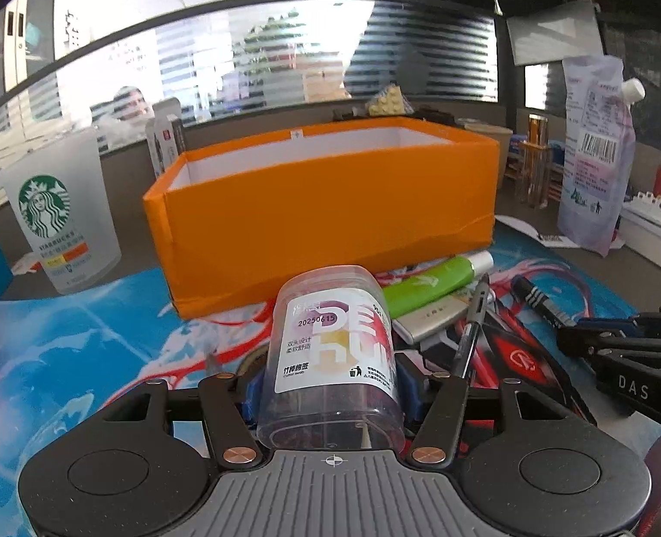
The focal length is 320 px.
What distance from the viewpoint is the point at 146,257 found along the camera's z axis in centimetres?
35.6

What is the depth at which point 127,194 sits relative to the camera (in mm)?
492

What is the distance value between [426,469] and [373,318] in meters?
0.077

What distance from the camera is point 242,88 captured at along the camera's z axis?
476mm

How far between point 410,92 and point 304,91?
7.97 inches

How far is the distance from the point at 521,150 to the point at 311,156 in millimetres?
283

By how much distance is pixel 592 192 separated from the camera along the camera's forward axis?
251 mm

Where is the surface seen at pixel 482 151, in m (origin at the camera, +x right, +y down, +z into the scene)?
(0.126, -0.099, 0.236)

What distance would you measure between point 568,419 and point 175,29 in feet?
2.092

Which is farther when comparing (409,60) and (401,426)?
(409,60)

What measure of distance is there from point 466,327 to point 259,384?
0.438ft

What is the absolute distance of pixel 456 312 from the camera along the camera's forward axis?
206 millimetres

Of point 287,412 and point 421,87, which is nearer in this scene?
point 287,412

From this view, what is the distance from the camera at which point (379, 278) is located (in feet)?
0.870

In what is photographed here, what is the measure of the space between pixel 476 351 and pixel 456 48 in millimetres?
619

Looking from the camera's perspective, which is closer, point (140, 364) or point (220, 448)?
point (220, 448)

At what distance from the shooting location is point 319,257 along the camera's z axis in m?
0.240

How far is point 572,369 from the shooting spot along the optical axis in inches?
6.17

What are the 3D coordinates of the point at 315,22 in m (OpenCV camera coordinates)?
(-0.029, -0.427, 0.441)

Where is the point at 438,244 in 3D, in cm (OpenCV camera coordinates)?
(9.2, -2.1, 26.7)

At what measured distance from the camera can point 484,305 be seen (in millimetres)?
201

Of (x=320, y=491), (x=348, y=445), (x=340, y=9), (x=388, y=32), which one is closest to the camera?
(x=320, y=491)

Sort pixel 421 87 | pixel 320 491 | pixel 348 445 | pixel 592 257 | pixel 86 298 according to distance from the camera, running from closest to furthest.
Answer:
pixel 320 491 → pixel 348 445 → pixel 592 257 → pixel 86 298 → pixel 421 87
